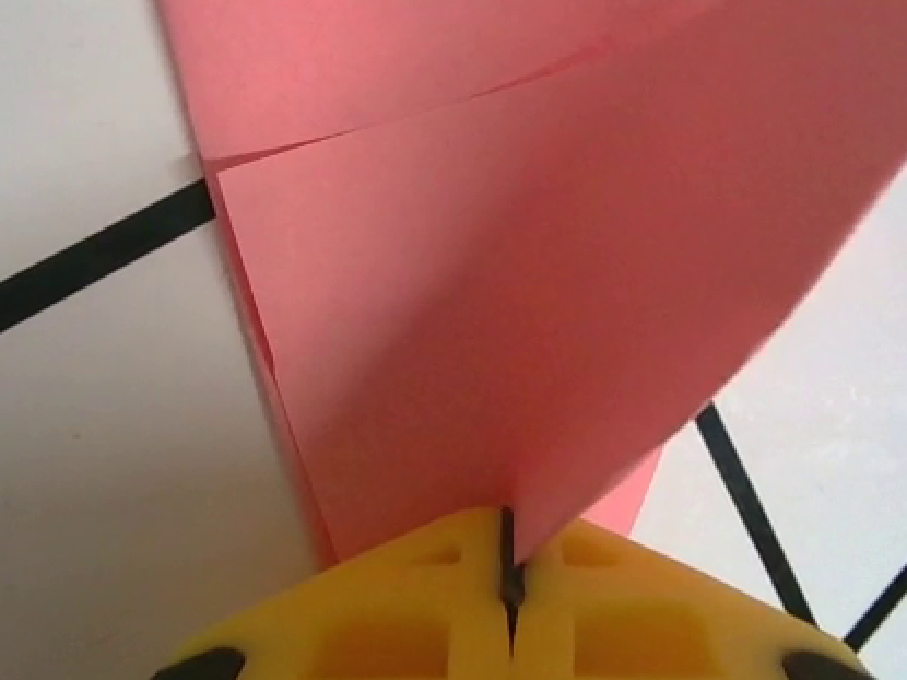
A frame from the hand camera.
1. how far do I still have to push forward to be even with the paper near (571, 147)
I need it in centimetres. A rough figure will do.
Something like 3 cm.
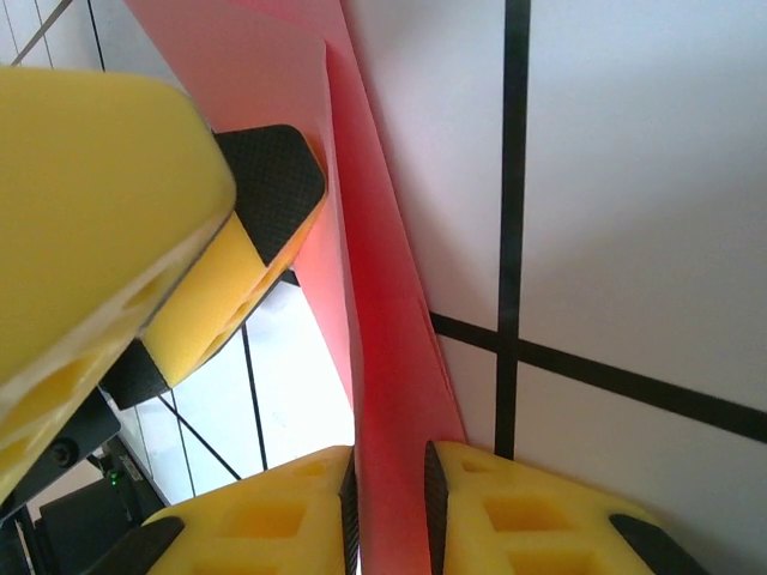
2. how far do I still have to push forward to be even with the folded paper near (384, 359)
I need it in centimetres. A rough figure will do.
Something like 1 cm.
